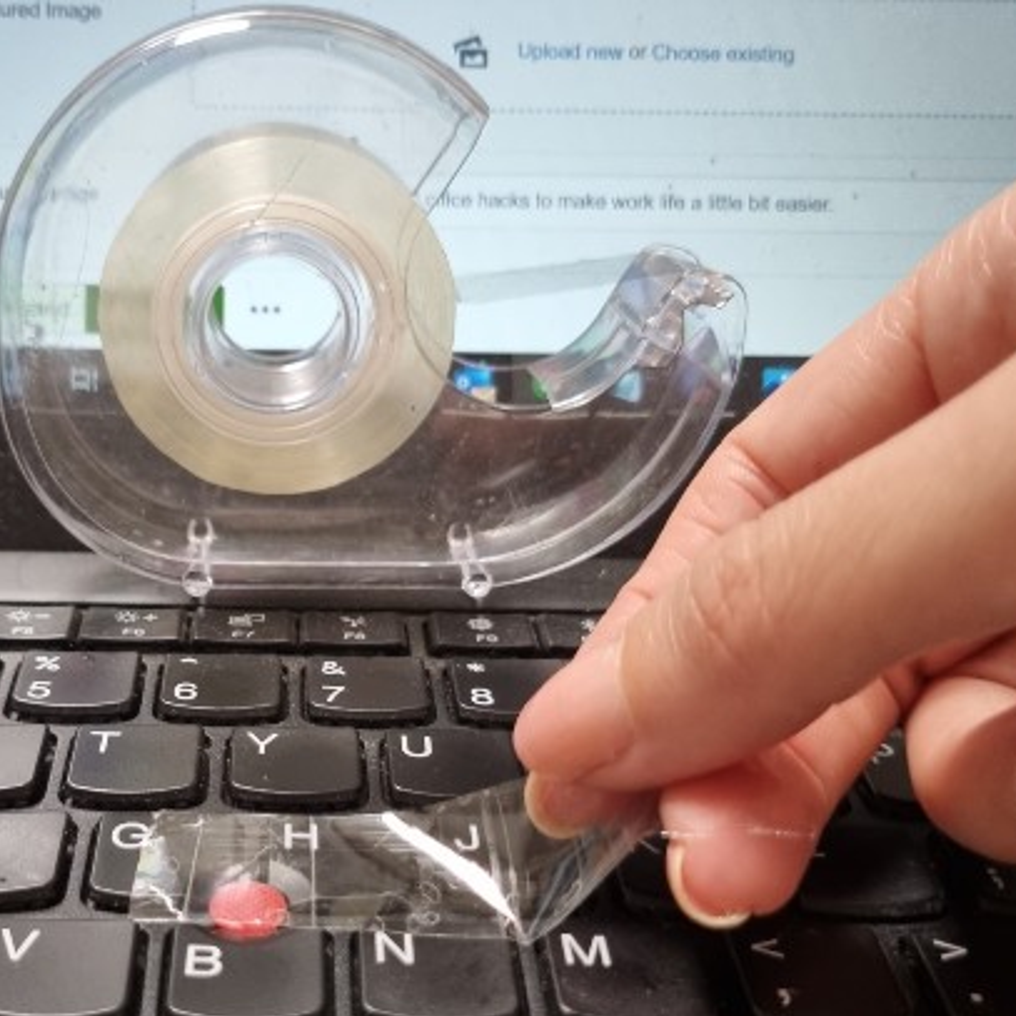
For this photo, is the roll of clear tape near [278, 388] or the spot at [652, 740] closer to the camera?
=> The spot at [652, 740].
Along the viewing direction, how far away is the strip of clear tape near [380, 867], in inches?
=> 8.4 inches.
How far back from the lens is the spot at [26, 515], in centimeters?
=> 27.8 centimeters.
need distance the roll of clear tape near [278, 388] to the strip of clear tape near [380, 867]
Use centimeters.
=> 8.0 centimeters.
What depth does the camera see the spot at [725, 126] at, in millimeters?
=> 274 millimeters.
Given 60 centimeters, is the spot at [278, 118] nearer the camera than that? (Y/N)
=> Y.
